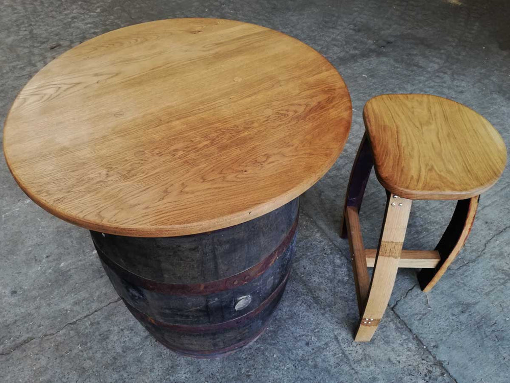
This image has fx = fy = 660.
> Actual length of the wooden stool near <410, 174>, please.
Judging from the image, the wooden stool near <410, 174> is about 0.82 m long.
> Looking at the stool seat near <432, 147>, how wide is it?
The stool seat near <432, 147> is approximately 0.45 m in width.
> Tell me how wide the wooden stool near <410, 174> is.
Edge to edge, the wooden stool near <410, 174> spans 0.42 m.
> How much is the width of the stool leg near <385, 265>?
The real width of the stool leg near <385, 265> is roughly 0.07 m.
